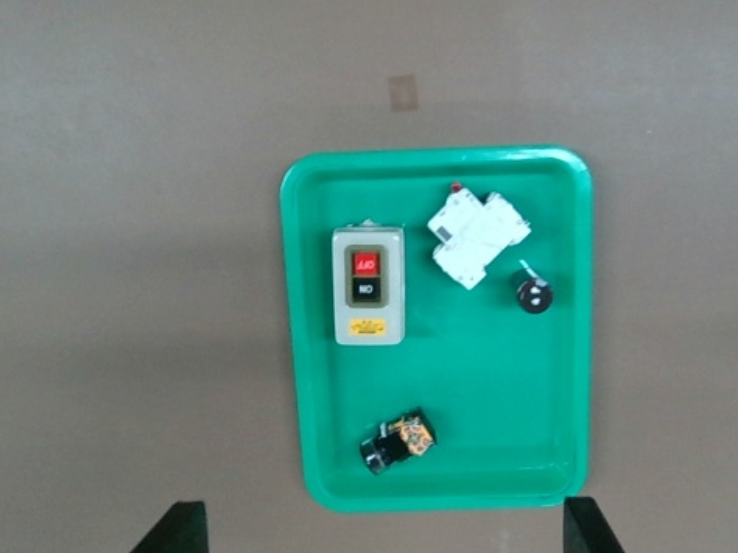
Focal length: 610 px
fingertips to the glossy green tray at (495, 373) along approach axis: 40 centimeters.
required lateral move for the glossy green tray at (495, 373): Right.
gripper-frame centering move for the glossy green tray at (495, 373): Right 7 centimeters, then down 6 centimeters.
